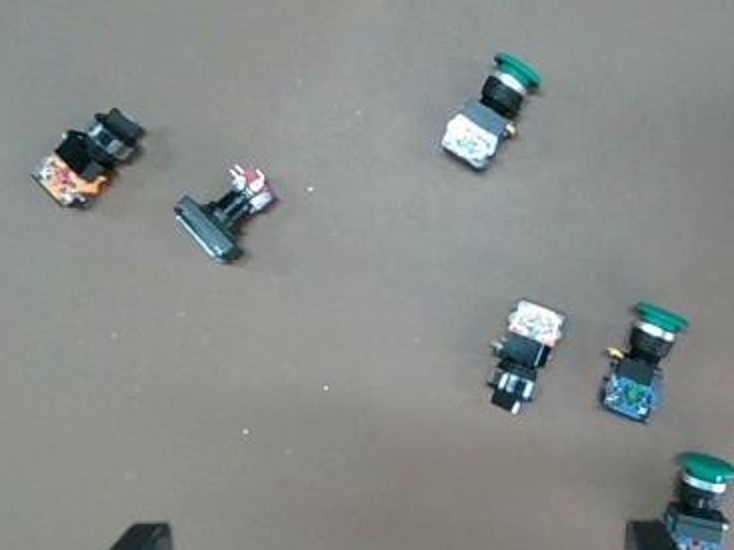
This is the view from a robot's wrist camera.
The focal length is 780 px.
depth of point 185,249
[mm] roughly 589 millimetres
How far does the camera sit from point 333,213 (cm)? roughly 57.2 centimetres
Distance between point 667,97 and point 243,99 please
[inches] roughly 12.2 inches
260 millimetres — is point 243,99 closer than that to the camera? no
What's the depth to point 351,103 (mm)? roughly 571 millimetres
